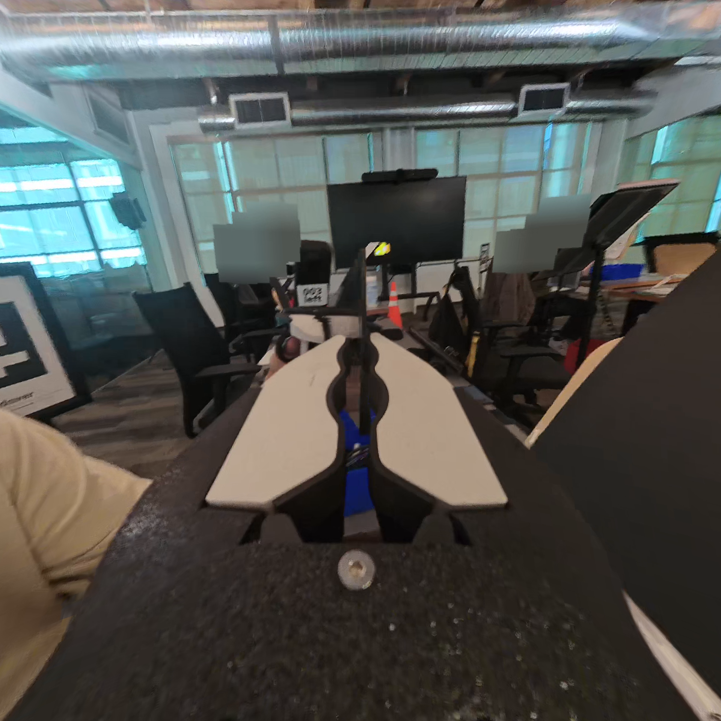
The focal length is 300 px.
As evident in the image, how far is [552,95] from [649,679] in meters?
5.94

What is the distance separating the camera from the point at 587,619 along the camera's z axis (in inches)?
1.86

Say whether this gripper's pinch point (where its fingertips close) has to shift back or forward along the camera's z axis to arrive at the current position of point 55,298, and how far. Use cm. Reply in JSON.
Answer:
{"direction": "forward", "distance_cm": 339.6}

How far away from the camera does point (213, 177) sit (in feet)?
15.18

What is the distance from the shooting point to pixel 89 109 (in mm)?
3266

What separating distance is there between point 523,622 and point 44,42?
422.5cm

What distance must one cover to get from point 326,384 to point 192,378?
135.8 centimetres

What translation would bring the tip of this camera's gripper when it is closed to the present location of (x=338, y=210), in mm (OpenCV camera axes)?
(-259, -1793, 3491)

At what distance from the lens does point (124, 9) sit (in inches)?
104.91

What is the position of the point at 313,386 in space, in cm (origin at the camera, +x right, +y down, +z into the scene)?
(-1.5, 0.8, 9.5)

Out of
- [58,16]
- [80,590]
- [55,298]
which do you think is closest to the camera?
[80,590]

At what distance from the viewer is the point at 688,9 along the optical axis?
2843 millimetres

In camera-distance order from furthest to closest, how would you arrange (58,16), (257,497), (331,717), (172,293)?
(58,16) → (172,293) → (257,497) → (331,717)

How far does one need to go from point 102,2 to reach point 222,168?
2077 mm

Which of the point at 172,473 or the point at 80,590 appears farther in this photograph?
the point at 80,590

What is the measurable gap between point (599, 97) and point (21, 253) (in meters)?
7.86

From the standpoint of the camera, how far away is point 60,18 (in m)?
2.32

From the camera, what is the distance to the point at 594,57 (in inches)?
120.00

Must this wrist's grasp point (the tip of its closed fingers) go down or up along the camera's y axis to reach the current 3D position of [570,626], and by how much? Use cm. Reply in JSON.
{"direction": "down", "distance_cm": 4.8}

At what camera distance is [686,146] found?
495.9 centimetres

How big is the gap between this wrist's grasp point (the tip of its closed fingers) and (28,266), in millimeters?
800

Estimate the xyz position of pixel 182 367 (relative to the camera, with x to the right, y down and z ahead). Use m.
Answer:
(-0.722, 0.030, 1.226)

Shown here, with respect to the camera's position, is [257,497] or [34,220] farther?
[34,220]

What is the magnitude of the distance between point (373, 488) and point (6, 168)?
5837 mm

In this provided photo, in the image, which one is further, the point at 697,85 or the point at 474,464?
the point at 697,85

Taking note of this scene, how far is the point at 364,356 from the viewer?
128 millimetres

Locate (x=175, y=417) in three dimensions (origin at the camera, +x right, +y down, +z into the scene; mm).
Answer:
(-1459, 450, 2392)
